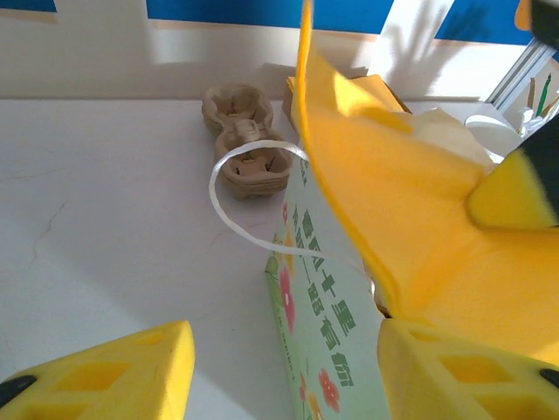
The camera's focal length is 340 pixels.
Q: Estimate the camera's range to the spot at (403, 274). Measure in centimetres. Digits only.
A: 14.3
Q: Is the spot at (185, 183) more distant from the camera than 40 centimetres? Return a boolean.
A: True
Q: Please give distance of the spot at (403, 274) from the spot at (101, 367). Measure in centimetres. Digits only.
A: 11.5
